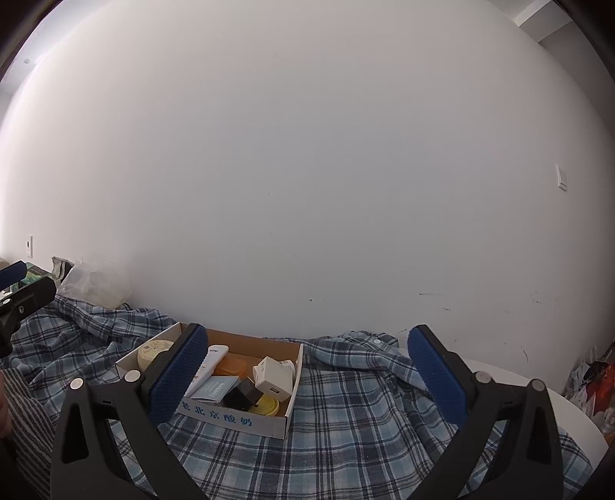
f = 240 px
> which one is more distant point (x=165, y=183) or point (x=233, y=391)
Point (x=165, y=183)
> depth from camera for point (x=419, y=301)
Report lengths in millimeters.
Around 474 millimeters
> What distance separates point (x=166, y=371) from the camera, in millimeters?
Around 64 millimeters
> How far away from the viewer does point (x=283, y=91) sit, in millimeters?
Around 422 millimeters
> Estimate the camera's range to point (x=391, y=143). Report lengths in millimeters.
Around 438 millimeters
